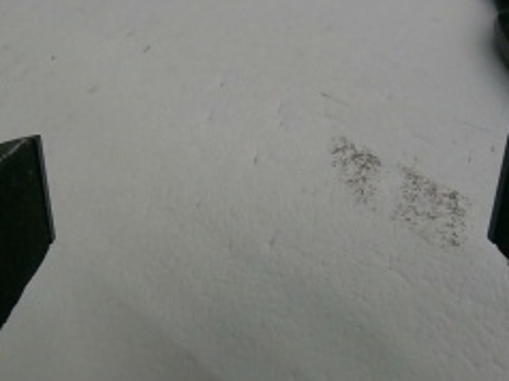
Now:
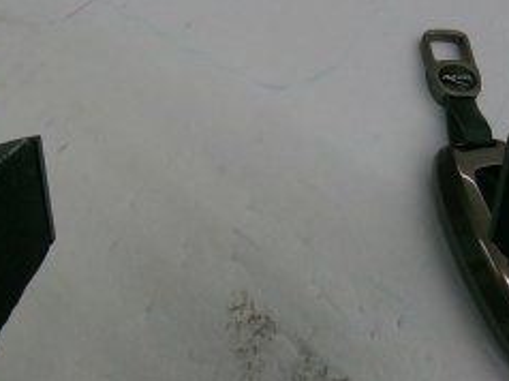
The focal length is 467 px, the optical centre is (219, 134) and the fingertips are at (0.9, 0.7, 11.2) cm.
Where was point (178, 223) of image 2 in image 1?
[268, 94]
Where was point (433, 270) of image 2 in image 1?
out of view
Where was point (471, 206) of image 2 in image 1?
out of view
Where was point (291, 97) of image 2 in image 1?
out of view
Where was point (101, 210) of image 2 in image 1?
[194, 91]
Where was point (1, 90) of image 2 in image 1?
[79, 14]
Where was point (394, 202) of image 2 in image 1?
[464, 62]
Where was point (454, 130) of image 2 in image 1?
[506, 1]
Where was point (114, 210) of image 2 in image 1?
[206, 89]
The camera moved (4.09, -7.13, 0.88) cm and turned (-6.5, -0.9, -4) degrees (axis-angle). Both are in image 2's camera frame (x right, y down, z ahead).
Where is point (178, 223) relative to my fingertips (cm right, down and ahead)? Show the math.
Same point in image 1: (268, 94)
Lens distortion: small
With the camera's turn undone = (268, 94) rotated by (6.5, 0.9, 4) degrees = (281, 44)
Disparity in y = 44 − 223 = -179 px
Pixels from centre = 44 − 134 = -90 px
Depth = (focal length × move down − pixels from centre × move ahead) / disparity = (467 × (-7.13) − (-90) × 0.88) / (-179) = (-3329.71 − (-79.2)) / (-179) = -3250.51 / (-179) = 18.2 cm
Right of the camera = (x − centre x) × depth / focal length = (178 − 219) × 18.2 / 467 = -1.6 cm
Down from the camera = (y − centre y) × depth / focal length = (223 − 134) × 18.2 / 467 = 3.5 cm
Offset = (right, down, depth) − fingertips = (-1.6, 3.5, 18.2) − (0.9, 0.7, 11.2) = (-2.5, 2.8, 7.0) cm
Between the fingers? no
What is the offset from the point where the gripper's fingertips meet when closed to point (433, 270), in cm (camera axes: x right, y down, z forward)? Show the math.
Same point in image 1: out of view, so can't triangulate
Estimated depth ≈ 16.7 cm
Right of the camera = (x − centre x) × depth / focal length = (433 − 219) × 16.7 / 467 = 7.7 cm
Down from the camera = (y − centre y) × depth / focal length = (270 − 134) × 16.7 / 467 = 4.9 cm
Offset = (right, down, depth) − fingertips = (7.7, 4.9, 16.7) − (0.9, 0.7, 11.2) = (6.8, 4.2, 5.5) cm
Between the fingers? no
